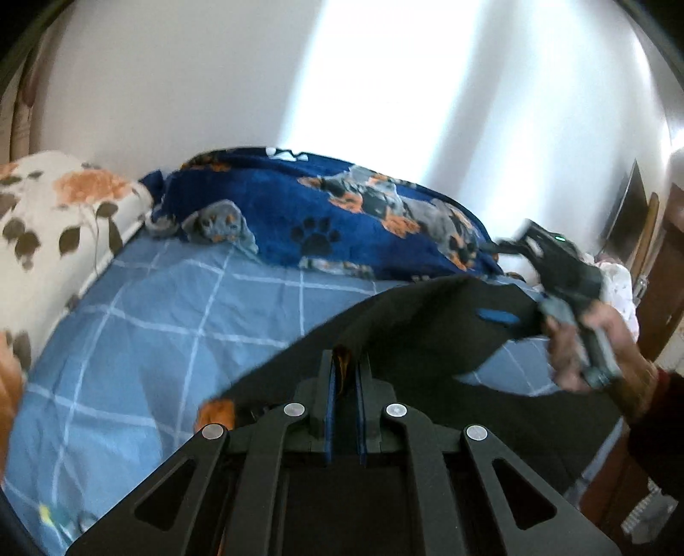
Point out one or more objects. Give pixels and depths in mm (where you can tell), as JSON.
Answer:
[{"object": "bed", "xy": [171, 317], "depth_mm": 265}, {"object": "black pants", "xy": [411, 329]}, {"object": "paw-print blanket", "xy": [325, 223], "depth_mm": 414}]

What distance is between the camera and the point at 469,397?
0.908 feet

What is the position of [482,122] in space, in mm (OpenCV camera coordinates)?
(370, -444, 522)

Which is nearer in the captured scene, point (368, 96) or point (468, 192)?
point (368, 96)

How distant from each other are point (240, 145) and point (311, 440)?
561mm

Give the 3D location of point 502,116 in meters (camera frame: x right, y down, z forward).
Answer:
(0.443, -0.482, 0.512)

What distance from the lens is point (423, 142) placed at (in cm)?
53.9

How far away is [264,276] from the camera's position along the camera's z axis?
387 mm

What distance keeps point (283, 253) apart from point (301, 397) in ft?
1.141

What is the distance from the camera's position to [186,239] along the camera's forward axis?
0.393 m

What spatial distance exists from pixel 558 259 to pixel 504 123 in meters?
0.591

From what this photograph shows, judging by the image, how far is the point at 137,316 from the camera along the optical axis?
0.240 m

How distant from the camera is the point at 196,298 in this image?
304 mm

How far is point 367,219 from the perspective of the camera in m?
0.441

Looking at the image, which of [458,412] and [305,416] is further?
[458,412]

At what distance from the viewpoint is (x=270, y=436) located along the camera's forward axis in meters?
0.064

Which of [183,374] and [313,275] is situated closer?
[183,374]
